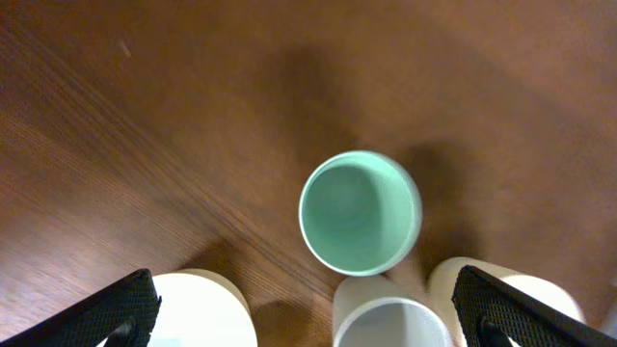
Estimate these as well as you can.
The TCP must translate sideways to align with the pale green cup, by 4.3 cm to the right.
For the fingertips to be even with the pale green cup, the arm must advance 15.5 cm.
